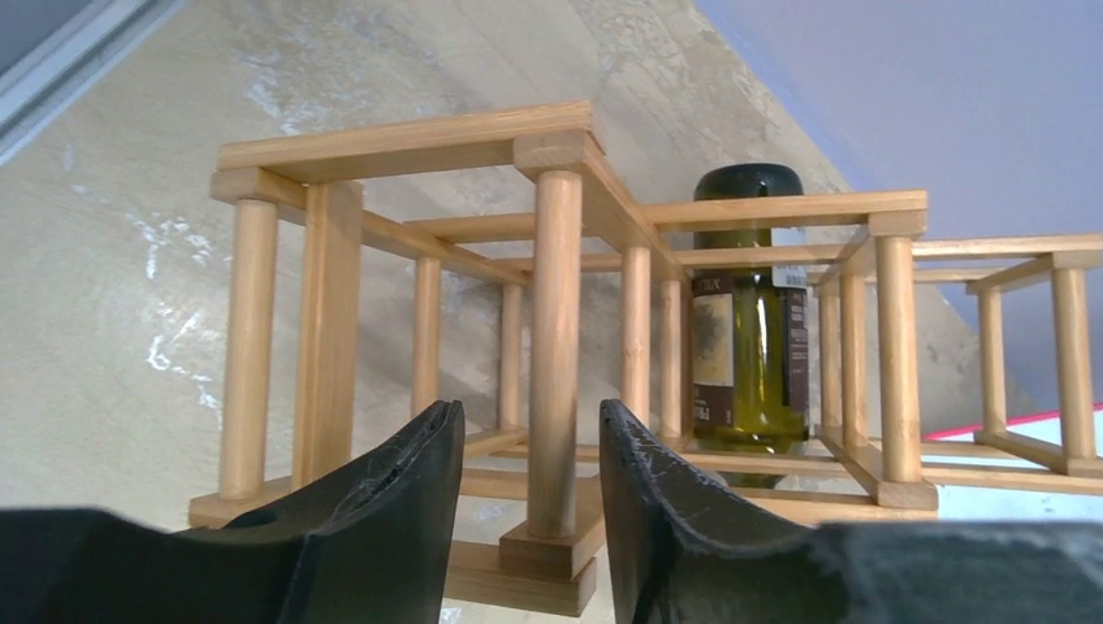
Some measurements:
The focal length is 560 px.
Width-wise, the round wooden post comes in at twelve millimetres.
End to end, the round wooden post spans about ninety-five millimetres.
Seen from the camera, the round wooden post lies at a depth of one hundred forty-four millimetres.
